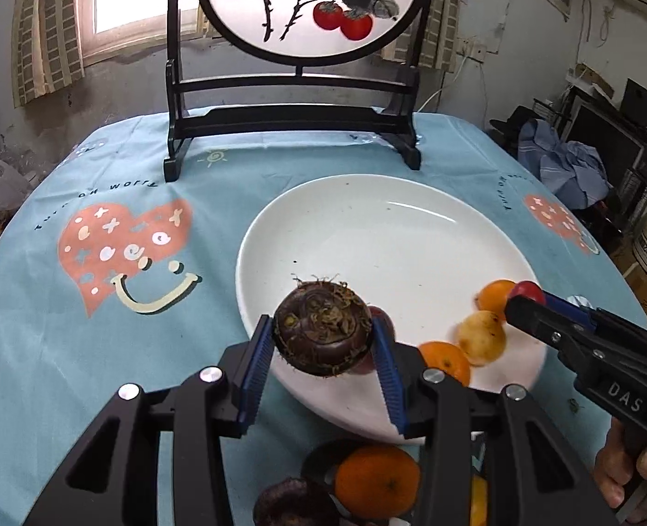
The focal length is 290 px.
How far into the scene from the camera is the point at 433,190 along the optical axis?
28.5 centimetres

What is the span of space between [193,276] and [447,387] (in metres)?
0.20

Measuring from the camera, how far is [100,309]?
0.566ft

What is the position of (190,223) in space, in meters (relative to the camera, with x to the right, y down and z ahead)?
(-0.127, -0.037, 0.247)

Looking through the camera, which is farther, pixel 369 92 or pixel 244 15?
pixel 369 92

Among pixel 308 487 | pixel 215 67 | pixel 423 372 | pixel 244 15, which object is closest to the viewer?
pixel 423 372

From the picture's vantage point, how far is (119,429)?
4.8 centimetres

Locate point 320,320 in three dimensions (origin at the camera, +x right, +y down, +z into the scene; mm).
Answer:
(-1, 23, 111)

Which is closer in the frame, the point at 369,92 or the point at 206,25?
the point at 206,25

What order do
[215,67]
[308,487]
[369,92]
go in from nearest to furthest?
[308,487] → [215,67] → [369,92]

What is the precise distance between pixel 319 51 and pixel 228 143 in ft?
0.62

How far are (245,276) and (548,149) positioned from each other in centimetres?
121.1

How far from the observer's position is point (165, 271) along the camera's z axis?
0.691ft

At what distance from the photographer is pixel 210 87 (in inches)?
11.79

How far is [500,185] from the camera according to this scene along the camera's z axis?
375 mm

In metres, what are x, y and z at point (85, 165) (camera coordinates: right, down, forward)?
(-0.369, -0.144, 0.304)

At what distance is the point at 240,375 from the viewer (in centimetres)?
8.0

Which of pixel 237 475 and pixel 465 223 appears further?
pixel 465 223

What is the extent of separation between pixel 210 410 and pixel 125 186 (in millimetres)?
331

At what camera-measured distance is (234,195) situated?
285 mm

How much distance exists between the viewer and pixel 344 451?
0.14 metres

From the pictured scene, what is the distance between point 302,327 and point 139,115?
107.5 centimetres

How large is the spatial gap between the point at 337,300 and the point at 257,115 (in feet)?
1.10
